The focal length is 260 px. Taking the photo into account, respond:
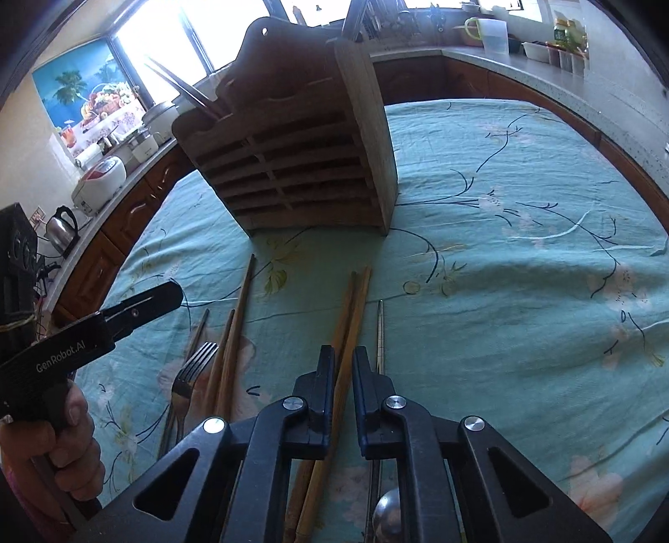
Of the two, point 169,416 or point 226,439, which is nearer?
point 226,439

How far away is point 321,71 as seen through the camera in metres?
0.094

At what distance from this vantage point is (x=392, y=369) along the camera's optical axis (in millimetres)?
120

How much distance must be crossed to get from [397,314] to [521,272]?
0.258ft

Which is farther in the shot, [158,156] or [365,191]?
[158,156]

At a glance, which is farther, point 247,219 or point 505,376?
point 247,219

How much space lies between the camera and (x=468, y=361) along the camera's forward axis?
0.356 feet

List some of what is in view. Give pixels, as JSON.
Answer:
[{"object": "round metal spoon bowl", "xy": [386, 513]}]

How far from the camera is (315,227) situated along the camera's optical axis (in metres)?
0.199

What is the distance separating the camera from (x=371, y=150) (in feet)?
0.431

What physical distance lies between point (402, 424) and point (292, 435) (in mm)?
34

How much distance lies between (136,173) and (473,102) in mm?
1300

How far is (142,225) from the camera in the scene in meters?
0.856

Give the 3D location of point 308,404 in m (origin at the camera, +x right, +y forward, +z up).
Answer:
(-0.010, 0.080, -0.040)

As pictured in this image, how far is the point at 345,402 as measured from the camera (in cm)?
11.7

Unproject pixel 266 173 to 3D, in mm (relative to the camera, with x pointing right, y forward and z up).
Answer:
(-49, 155, 76)

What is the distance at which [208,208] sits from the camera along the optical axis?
0.972ft

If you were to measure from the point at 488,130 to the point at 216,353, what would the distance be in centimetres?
35.0
